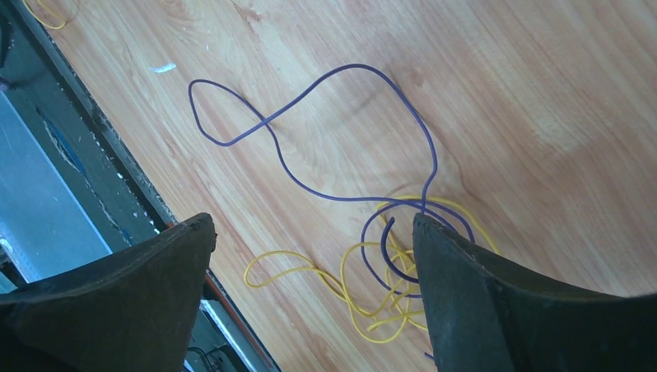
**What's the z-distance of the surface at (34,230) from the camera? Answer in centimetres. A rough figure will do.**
57

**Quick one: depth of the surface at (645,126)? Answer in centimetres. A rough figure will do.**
14

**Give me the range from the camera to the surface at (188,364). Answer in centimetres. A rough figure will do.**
42

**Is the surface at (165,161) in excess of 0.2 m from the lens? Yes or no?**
Yes

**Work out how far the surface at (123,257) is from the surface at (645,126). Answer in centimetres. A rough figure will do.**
19

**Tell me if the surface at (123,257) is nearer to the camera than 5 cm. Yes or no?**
No

